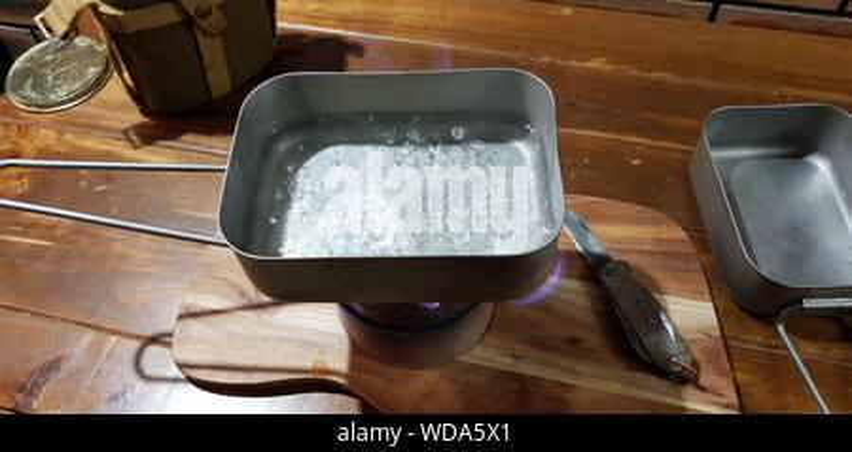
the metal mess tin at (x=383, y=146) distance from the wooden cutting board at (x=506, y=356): 14.6 centimetres
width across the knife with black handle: 2.4 centimetres
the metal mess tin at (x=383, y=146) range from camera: 57.9 centimetres
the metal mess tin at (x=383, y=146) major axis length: 18.3 centimetres
